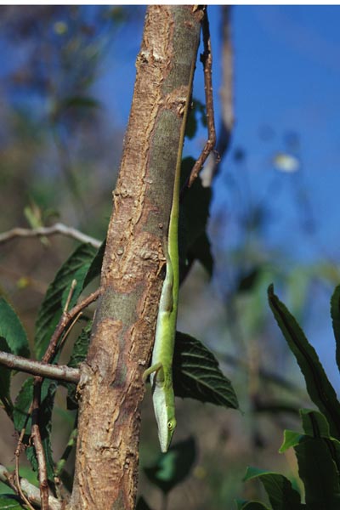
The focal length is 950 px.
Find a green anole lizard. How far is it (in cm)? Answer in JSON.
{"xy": [170, 307], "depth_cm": 38.6}
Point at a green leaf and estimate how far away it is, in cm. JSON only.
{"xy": [60, 293], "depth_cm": 46.1}
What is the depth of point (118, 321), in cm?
35.5
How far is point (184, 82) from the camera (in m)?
0.376
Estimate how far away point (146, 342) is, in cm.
35.9
